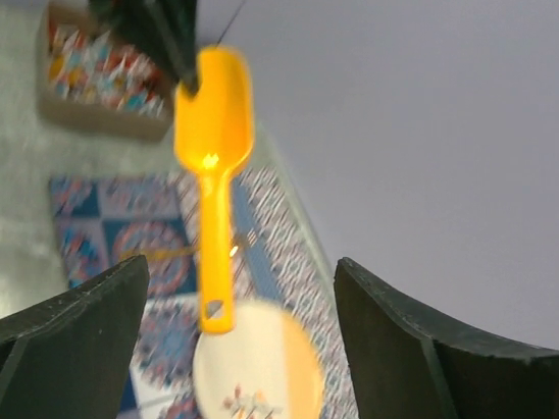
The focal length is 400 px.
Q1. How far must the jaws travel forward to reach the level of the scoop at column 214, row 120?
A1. 185 millimeters along the approach axis.

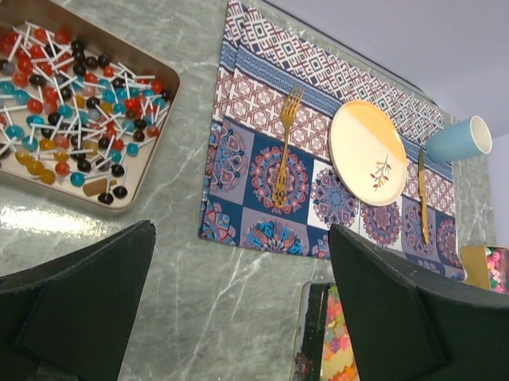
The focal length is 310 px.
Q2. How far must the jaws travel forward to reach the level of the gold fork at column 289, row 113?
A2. 351 millimeters along the approach axis.

